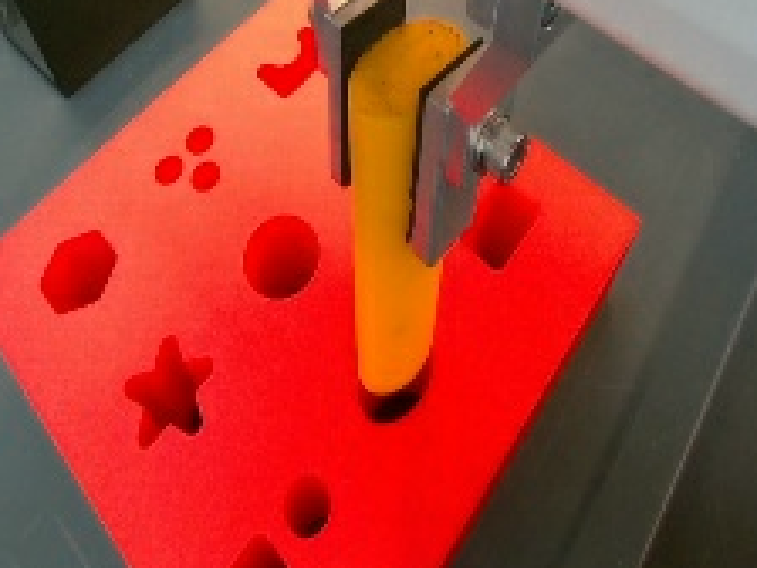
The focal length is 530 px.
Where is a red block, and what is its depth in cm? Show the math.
Pixel: (204, 404)
Opposite edges: (42, 206), (484, 499)
Apparent span = sqrt((484 - 42)^2 + (499 - 206)^2) = 530 px
Actual span ≈ 23.0 cm
Distance = focal length * actual span / apparent span = 530 * 23.0 / 530 = 23.0 cm
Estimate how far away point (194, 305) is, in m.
0.233
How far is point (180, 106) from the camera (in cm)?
28.4
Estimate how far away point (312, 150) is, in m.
0.267
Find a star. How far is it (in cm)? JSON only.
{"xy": [170, 390], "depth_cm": 23.5}
